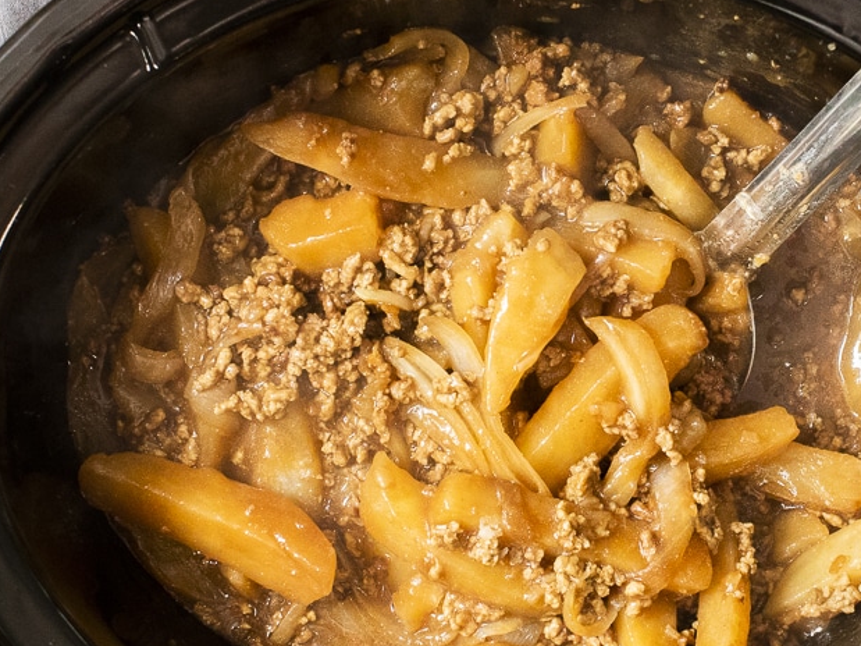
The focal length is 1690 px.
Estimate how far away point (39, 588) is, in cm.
39.8
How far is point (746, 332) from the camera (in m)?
0.466
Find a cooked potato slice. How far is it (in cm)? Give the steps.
Pixel: (383, 160)
Opposite edges: (242, 127), (502, 187)
Span in the image = √((502 − 242)² + (187 − 127)²) = 267 px
True span ≈ 7.0 cm
Distance from the camera = focal length × true span / span in the image = 1690 × 7.0 / 267 = 44.3 cm
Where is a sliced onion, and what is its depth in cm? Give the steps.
Pixel: (459, 421)
Opposite edges: (383, 343), (545, 493)
Span in the image = √((545 − 383)² + (493 − 343)²) = 221 px
True span ≈ 5.7 cm
Distance from the camera = focal length × true span / span in the image = 1690 × 5.7 / 221 = 43.6 cm
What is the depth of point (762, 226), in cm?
43.8
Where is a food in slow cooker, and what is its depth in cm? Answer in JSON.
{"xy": [505, 389], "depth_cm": 43.0}
